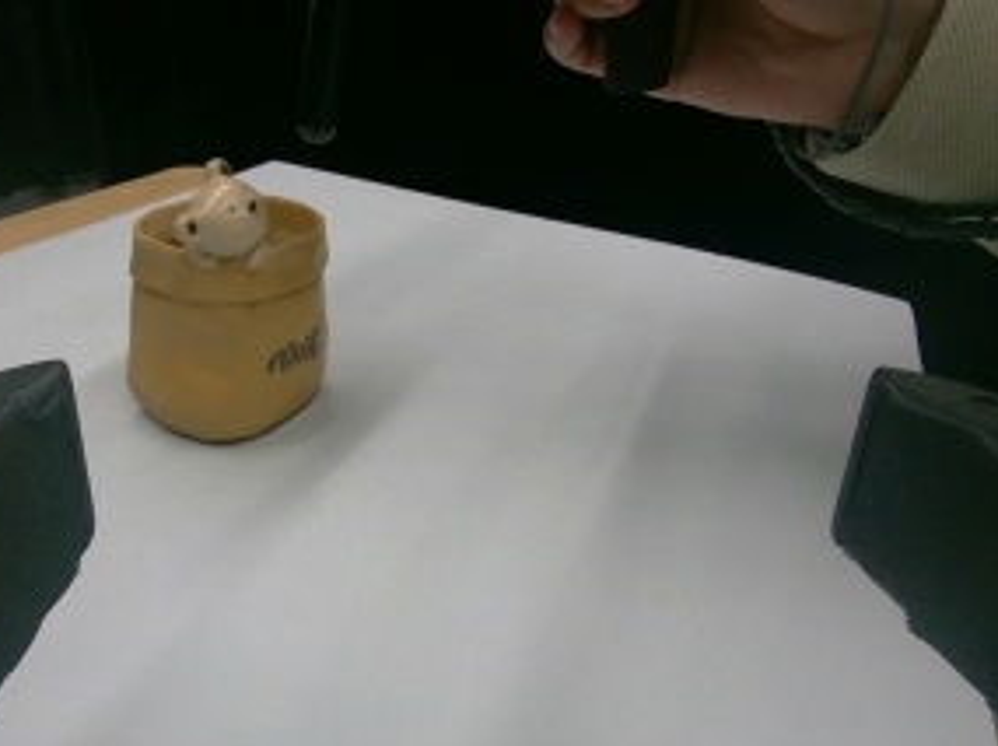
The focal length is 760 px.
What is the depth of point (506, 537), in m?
0.27
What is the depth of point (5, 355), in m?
0.35
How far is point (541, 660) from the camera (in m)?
0.23
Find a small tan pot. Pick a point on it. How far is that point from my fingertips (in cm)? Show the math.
Where the fingertips would meet: pixel (477, 434), depth ≈ 11.2 cm
Small tan pot: pixel (225, 358), depth ≈ 28.7 cm
Forward = object depth − fingertip depth = 28.7 − 11.2 = 17.5 cm
Right of the fingertips ≈ -7.9 cm
Down from the fingertips ≈ -2.5 cm
Straight-line distance = √(forward² + right² + down²) = √(17.5² + (-7.9)² + (-2.5)²) = 19.4 cm
